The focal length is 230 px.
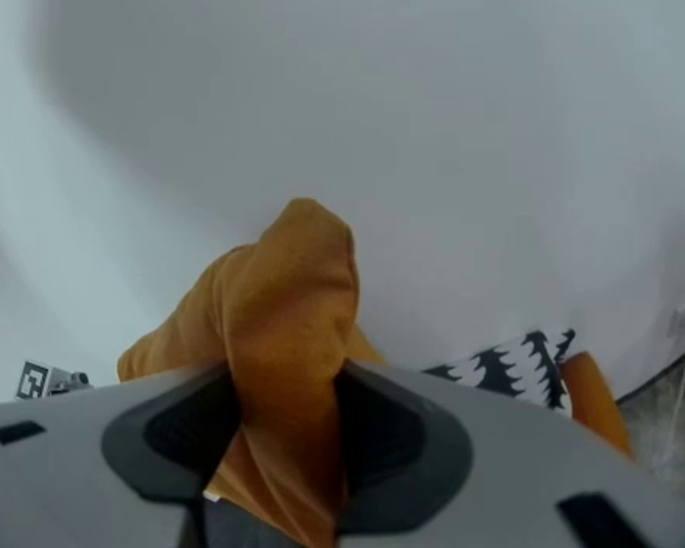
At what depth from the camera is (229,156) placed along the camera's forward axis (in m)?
0.18

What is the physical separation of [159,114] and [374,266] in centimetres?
26.3

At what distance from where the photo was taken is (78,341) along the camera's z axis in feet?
2.50

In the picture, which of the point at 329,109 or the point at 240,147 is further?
the point at 240,147

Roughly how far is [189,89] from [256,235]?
0.15m

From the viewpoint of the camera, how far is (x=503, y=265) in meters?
0.22

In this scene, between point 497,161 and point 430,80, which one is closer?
point 430,80

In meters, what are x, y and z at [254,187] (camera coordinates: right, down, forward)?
(-0.078, -0.079, 0.194)

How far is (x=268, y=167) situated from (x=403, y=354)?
0.903 ft

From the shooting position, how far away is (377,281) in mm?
243

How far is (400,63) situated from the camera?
0.418 ft

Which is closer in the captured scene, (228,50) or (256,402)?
(256,402)

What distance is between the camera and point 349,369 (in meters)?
0.10

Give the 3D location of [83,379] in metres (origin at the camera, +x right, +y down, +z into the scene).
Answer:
(-0.356, 0.171, 0.200)

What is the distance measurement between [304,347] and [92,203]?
0.41 m

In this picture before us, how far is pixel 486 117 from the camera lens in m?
0.14

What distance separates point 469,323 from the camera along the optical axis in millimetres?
266

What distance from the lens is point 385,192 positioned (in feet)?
0.61

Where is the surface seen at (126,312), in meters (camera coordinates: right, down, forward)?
(-0.471, 0.102, 0.388)

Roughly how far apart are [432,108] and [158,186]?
0.28 meters

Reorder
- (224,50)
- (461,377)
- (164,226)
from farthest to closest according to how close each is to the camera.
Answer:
(461,377), (164,226), (224,50)

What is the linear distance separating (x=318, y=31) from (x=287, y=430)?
23.8 centimetres

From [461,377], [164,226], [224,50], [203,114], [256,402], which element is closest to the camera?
[256,402]
